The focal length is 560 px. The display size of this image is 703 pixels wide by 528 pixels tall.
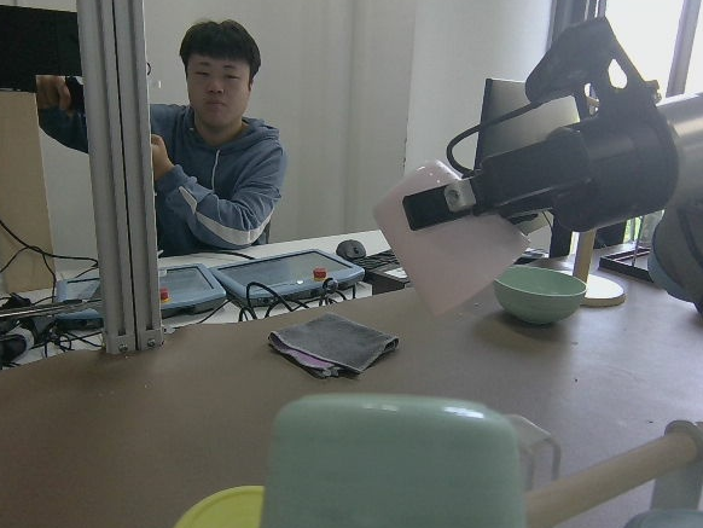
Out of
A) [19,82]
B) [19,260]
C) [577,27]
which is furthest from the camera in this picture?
[19,260]

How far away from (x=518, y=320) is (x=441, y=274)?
0.501 m

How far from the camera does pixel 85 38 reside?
56.5cm

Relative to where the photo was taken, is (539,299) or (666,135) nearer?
(666,135)

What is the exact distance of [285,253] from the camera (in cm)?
138.9

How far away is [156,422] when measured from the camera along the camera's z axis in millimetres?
534

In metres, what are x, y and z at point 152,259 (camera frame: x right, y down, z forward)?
(-0.233, -0.006, 0.655)

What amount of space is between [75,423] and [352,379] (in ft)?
0.937

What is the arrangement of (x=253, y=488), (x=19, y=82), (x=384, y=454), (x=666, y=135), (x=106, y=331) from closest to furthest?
(x=384, y=454) < (x=253, y=488) < (x=666, y=135) < (x=106, y=331) < (x=19, y=82)

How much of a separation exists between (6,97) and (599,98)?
3.477 feet

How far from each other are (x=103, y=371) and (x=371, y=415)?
1.966 ft

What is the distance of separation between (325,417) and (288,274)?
1.123m

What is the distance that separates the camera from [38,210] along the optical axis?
1.100 metres

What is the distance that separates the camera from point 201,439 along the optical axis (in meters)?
0.513

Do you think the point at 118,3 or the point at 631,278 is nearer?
the point at 118,3

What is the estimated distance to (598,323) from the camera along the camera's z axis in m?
0.842

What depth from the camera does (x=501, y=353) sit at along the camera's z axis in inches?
28.48

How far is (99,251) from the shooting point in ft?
2.040

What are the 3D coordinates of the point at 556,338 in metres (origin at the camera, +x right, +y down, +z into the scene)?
(0.280, 0.103, 0.775)

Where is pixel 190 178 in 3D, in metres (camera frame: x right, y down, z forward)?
(-0.377, -0.200, 1.306)

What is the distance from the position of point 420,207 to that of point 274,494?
28.7 centimetres

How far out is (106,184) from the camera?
0.605 m

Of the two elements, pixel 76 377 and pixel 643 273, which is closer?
pixel 76 377
